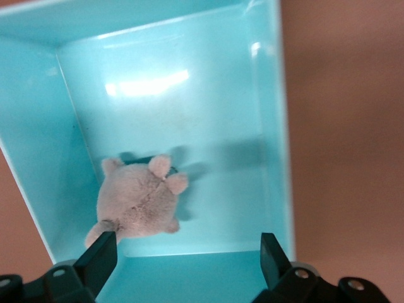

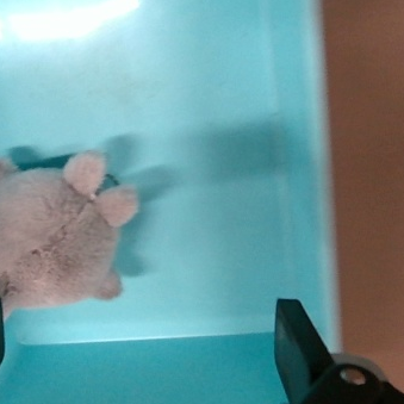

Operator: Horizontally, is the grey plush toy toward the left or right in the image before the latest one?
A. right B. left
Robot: B. left
